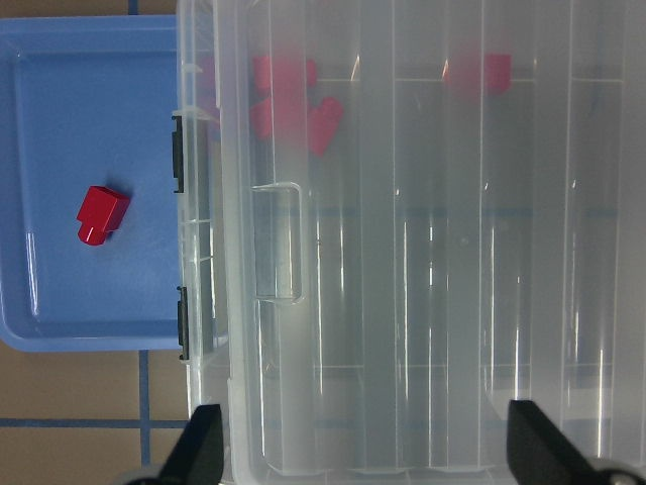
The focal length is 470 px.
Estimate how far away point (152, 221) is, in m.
0.49
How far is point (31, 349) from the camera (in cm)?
46.9
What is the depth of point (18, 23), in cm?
44.2
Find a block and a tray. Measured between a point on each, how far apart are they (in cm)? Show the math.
Block: pixel (102, 214), depth ≈ 46.3 cm
Tray: pixel (82, 293), depth ≈ 49.6 cm
Gap across the image ≈ 8.9 cm
Depth gap = 49.6 - 46.3 = 3.3 cm
Total distance = √(gap across the image² + depth gap²) = √(8.9² + 3.3²) = 9.5 cm
